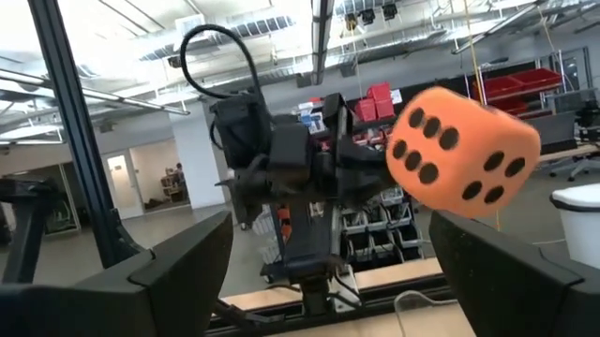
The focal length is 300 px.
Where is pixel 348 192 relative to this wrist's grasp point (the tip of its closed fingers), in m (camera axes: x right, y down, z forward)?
(0.035, 0.003, 0.184)

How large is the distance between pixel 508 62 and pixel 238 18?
165.06 inches

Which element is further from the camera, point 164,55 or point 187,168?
point 187,168

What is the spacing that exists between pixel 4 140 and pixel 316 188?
581.2cm

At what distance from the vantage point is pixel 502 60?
4.745m

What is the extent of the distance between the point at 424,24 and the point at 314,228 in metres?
4.722

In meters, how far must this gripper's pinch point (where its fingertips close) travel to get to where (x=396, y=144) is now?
0.170

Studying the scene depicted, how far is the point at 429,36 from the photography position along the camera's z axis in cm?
470.8

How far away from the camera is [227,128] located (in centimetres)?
32.7

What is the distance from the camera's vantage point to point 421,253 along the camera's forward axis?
2.159 m

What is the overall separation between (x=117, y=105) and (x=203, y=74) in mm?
1428

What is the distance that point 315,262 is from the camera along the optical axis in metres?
0.538

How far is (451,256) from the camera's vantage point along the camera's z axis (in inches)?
3.61

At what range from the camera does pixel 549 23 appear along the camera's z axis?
15.124 feet

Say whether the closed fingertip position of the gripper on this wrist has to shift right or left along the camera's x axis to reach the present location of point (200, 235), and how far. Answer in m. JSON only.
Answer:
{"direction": "left", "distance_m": 0.038}

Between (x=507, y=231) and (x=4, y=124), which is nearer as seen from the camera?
(x=507, y=231)

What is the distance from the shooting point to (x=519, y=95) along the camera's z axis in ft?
13.269

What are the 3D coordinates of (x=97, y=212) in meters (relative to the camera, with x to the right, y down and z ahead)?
(-0.375, 0.077, 0.552)

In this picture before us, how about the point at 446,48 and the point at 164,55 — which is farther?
the point at 446,48

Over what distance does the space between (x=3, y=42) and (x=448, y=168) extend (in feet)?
14.425

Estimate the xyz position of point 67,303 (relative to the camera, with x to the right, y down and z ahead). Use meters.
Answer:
(-0.032, 0.018, 0.041)

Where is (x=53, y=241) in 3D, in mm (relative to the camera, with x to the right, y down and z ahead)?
(-3885, 1130, 4691)

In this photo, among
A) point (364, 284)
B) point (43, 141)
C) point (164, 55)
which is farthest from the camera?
point (43, 141)

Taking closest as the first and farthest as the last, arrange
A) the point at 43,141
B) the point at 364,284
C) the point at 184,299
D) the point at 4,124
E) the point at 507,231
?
the point at 184,299 → the point at 364,284 → the point at 507,231 → the point at 4,124 → the point at 43,141

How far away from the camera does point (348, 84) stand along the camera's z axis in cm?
493.0

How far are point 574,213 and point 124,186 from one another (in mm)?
5392

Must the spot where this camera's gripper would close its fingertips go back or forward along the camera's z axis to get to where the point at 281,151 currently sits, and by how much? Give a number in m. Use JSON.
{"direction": "forward", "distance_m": 0.164}
